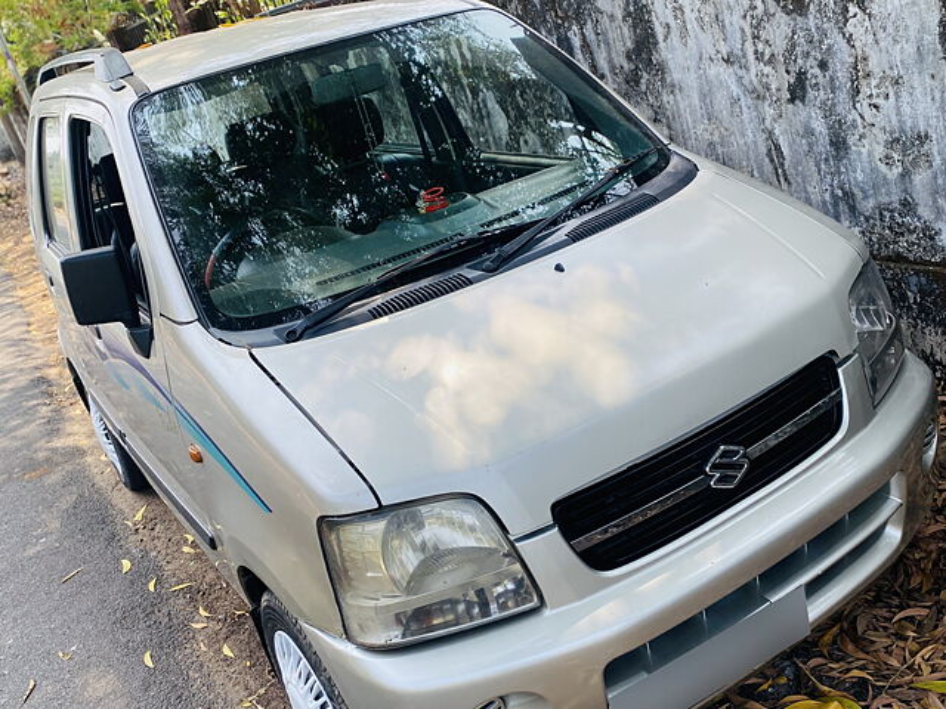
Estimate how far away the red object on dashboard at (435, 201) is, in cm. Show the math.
Edges: (417, 206), (447, 196)
True size: about 9.7 cm
Apparent size = sqrt((447 - 417)^2 + (206 - 196)^2) = 32 px
Focal length: about 1030 px
Depth = focal length * true size / apparent size = 1030 * 9.7 / 32 = 312.2 cm
